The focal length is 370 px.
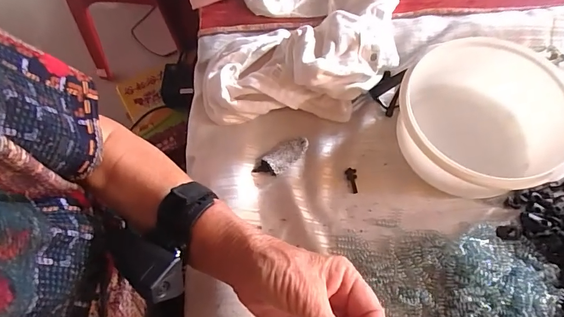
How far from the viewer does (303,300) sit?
23.9 centimetres

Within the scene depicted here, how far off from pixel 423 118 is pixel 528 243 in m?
0.17

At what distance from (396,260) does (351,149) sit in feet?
0.42

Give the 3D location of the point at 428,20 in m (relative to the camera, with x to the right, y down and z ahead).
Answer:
(0.189, -0.179, 0.479)

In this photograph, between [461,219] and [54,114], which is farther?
[461,219]

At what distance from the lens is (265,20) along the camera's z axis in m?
0.51

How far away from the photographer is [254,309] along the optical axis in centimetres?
28.0

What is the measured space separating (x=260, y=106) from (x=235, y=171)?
7.8cm

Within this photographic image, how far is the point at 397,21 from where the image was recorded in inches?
18.92

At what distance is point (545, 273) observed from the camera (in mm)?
337

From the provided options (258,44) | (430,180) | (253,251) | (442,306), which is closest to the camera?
(253,251)

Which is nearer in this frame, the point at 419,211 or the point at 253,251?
the point at 253,251

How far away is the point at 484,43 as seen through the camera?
38.4 centimetres

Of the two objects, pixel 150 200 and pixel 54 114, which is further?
pixel 150 200

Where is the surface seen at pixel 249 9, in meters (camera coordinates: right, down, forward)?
(-0.046, -0.209, 0.517)

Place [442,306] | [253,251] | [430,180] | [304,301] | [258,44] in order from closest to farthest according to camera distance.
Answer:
[304,301] → [253,251] → [442,306] → [430,180] → [258,44]

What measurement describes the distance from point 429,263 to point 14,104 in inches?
14.31

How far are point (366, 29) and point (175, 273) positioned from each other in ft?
1.06

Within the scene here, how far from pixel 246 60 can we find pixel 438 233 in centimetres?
29.1

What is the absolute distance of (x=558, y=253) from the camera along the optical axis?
347mm

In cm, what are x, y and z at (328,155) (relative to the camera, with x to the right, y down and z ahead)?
(5.2, -0.3, 41.5)

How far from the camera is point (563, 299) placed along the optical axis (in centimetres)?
32.2

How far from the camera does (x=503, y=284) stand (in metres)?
0.33
